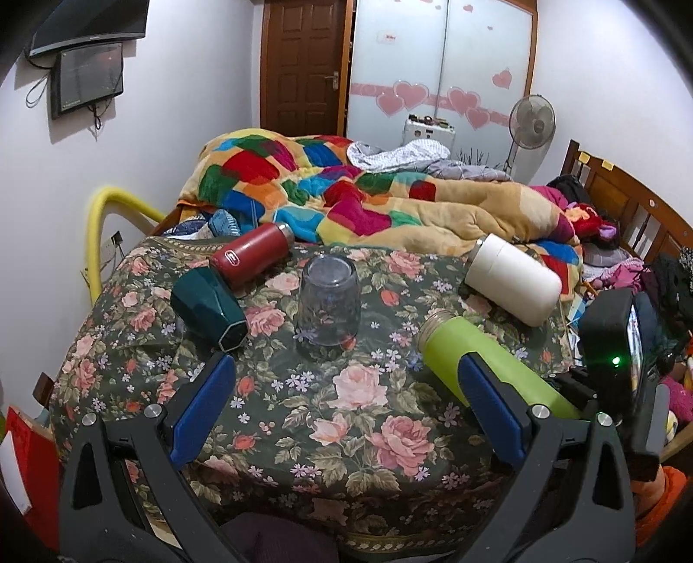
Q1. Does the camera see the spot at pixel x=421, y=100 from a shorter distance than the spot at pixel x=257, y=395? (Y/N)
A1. N

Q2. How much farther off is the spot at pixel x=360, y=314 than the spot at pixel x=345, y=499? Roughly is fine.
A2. about 6 in

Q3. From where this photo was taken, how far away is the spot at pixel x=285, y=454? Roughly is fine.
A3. about 8 in

